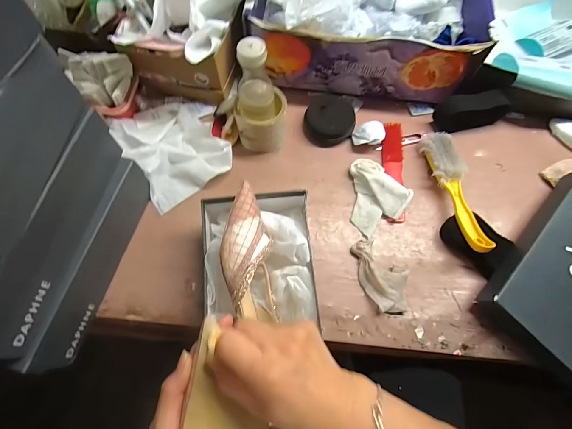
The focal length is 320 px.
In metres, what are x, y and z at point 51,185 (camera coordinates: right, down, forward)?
(-0.267, -0.034, 0.364)

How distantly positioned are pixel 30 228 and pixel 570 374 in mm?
682

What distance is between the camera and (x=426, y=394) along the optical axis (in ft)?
2.374

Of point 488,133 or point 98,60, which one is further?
point 488,133

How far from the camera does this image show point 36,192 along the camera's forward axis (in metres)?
0.345

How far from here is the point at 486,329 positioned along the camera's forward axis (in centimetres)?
47.2

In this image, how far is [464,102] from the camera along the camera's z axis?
574 millimetres

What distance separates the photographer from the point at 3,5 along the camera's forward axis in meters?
0.271

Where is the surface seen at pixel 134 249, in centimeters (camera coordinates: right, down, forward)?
(-24.7, 5.8, 52.0)

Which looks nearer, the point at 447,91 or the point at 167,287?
the point at 167,287

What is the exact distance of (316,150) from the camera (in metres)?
0.588

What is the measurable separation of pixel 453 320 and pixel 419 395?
14.48 inches

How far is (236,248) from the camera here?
406 millimetres

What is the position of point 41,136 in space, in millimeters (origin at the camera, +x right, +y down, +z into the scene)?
(-259, -83, 339)

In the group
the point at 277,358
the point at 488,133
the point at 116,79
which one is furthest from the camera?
the point at 488,133

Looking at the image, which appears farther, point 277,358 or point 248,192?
point 248,192

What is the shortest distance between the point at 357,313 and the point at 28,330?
42.3 centimetres

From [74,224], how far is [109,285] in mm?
128

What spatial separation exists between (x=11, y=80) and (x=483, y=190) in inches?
26.55

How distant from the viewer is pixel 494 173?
58.4cm

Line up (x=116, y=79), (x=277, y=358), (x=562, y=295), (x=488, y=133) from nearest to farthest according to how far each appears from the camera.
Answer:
(x=277, y=358) < (x=562, y=295) < (x=116, y=79) < (x=488, y=133)

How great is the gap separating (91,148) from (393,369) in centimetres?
79.5

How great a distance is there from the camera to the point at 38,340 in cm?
38.5
